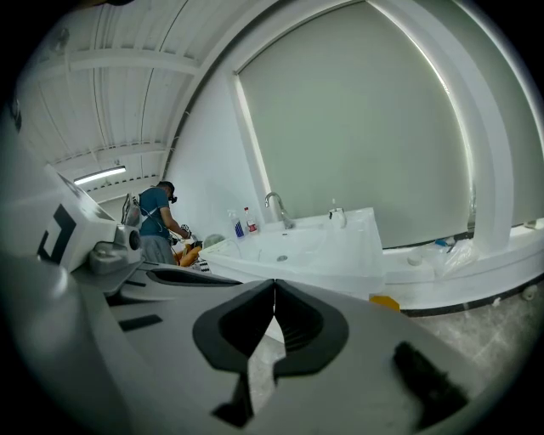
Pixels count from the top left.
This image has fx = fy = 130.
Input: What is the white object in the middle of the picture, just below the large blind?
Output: It is a white sink with a faucet.
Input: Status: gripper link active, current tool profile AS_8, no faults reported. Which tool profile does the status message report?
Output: The status message reports tool profile AS_8.
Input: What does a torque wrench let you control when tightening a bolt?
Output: How much torque is applied
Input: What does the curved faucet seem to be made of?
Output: It seems to be made of shiny metal.
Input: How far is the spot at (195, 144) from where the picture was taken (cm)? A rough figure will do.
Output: 152
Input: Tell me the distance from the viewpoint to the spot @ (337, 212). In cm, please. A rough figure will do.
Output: 57
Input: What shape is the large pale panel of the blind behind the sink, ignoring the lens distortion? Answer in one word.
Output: Rectangular
